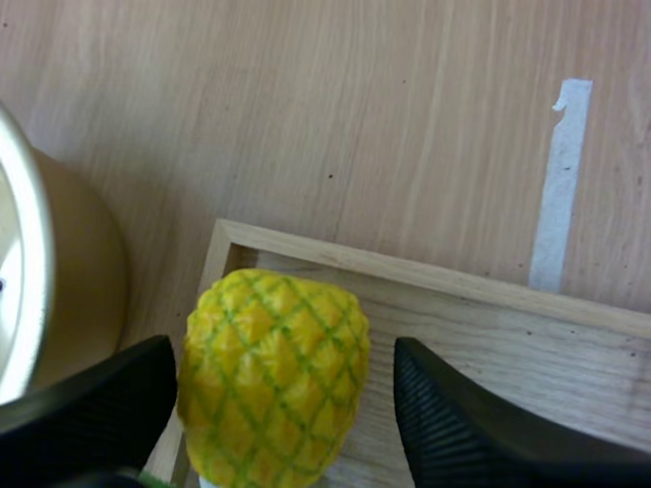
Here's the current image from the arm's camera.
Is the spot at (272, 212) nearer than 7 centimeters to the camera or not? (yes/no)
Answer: no
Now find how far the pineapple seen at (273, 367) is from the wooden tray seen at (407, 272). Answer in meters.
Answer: roughly 0.062 meters
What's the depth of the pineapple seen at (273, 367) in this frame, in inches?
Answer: Somewhere near 4.0 inches.
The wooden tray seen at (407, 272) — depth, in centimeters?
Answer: Maybe 14.2 centimeters.
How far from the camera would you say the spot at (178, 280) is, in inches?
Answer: Maybe 7.0 inches.
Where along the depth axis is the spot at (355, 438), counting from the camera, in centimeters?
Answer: Looks like 15.3 centimeters.
